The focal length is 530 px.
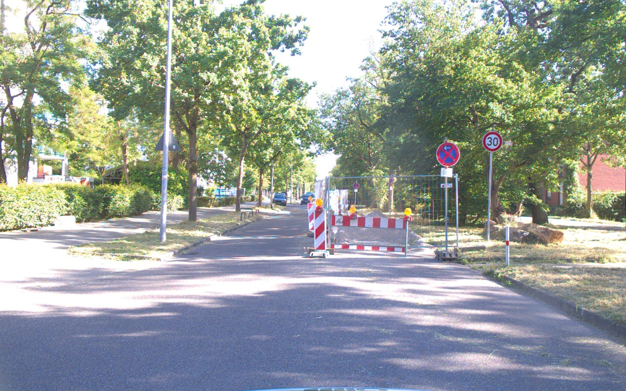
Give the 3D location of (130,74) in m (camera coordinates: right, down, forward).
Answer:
(-7.51, -4.52, 21.08)

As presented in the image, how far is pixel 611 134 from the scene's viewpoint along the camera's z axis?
20495 millimetres

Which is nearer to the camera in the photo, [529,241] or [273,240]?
[529,241]

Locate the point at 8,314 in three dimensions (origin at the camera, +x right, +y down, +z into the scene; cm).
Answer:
(-411, 155, 700)

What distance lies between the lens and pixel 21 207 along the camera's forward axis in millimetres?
17618

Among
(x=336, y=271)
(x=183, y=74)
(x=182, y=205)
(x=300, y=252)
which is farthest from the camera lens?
(x=182, y=205)

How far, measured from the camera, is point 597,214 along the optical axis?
125 ft

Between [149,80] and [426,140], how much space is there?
525 inches

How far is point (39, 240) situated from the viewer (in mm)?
15708

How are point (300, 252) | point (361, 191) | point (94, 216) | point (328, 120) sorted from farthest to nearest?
point (361, 191), point (328, 120), point (94, 216), point (300, 252)

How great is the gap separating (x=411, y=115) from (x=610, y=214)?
2461 centimetres

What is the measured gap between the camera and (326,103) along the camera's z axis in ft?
174

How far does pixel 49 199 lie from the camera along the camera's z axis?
19.6 m

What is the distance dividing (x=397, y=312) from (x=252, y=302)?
2.11 metres

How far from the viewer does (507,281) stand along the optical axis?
390 inches

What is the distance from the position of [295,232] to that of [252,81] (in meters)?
6.81

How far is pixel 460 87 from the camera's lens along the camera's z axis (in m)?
20.5

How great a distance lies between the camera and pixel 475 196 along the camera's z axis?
26241 mm

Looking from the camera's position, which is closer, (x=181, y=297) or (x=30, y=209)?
(x=181, y=297)

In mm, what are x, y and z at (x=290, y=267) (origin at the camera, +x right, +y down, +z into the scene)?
(-602, 1563, 11438)

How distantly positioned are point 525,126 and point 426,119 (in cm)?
416

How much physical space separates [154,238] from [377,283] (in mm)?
10282
